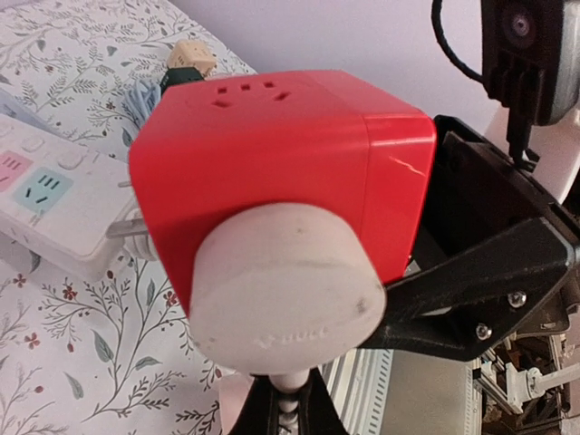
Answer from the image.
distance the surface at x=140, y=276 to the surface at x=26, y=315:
4.8 inches
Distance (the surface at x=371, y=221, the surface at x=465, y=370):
31.5 inches
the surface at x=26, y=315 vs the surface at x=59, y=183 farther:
the surface at x=26, y=315
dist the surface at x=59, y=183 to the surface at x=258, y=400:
6.8 inches
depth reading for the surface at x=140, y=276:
11.1 inches
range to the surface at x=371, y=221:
2.5 inches
